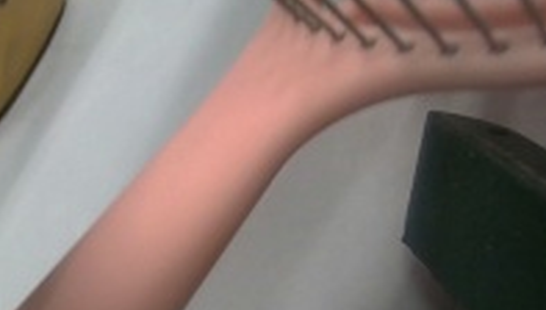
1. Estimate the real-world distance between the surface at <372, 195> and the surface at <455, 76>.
around 4.5 cm
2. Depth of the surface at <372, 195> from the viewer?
around 12.2 cm
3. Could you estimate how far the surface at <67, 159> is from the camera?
around 18.0 cm
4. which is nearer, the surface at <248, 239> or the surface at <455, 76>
the surface at <455, 76>
